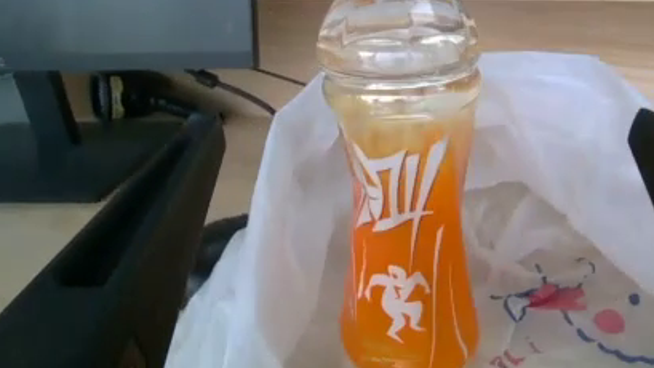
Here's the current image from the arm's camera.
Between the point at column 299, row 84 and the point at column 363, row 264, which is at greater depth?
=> The farther one is the point at column 299, row 84.
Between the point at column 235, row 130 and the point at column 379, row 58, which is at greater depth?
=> The farther one is the point at column 235, row 130.
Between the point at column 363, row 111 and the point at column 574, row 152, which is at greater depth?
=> The farther one is the point at column 574, row 152.
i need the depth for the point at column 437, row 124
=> Roughly 0.197 metres.
